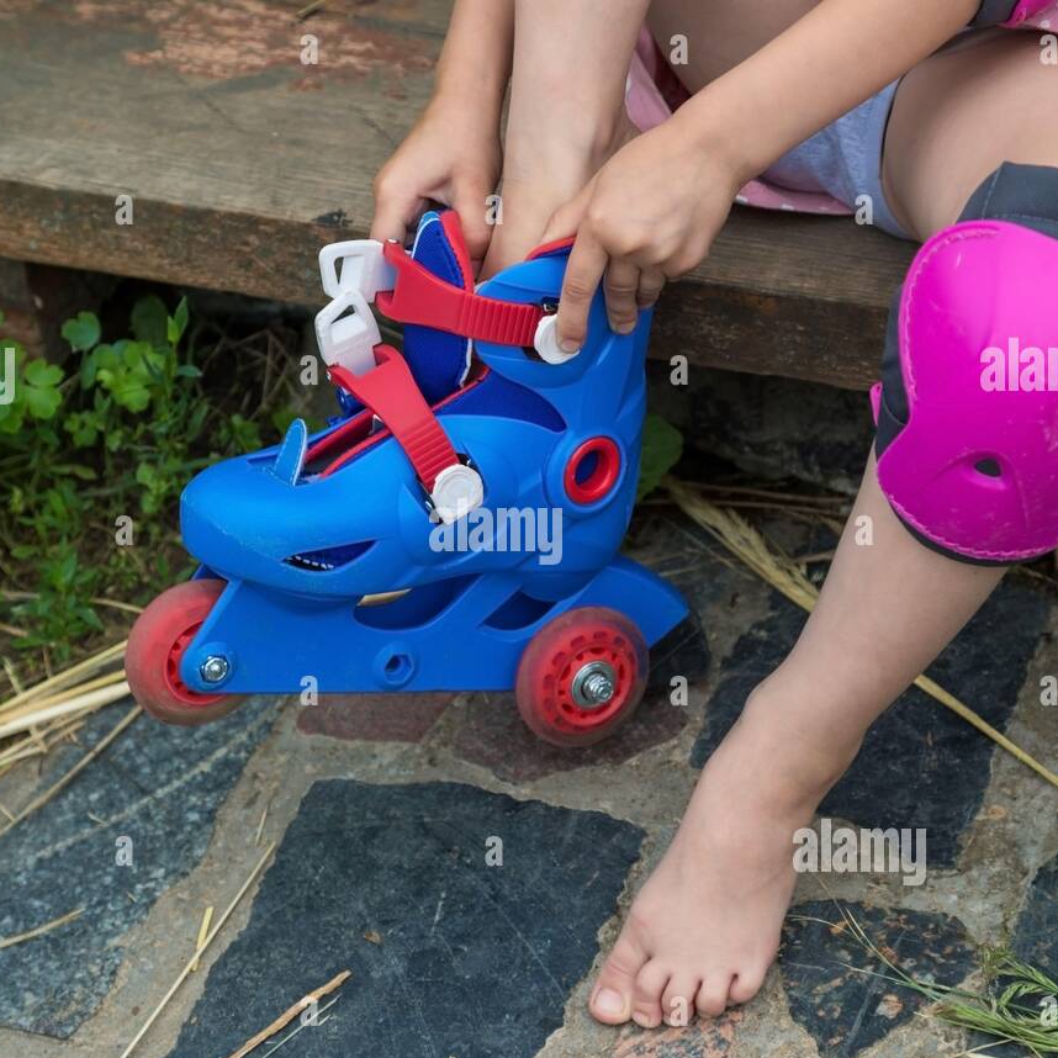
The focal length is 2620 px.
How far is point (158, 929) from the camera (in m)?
1.18
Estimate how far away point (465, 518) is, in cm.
111.7
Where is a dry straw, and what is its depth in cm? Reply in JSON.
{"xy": [807, 601], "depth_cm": 129.2}
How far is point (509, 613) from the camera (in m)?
1.19
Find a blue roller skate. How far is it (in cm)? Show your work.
Pixel: (429, 511)
Endpoints: (169, 721), (650, 323)
Span in pixels = √((650 − 169)² + (721 − 323)²) = 624 px
Real span ≈ 26.9 cm
Depth = focal length × real span ÷ span in pixels = 2620 × 26.9 ÷ 624 = 112.9 cm
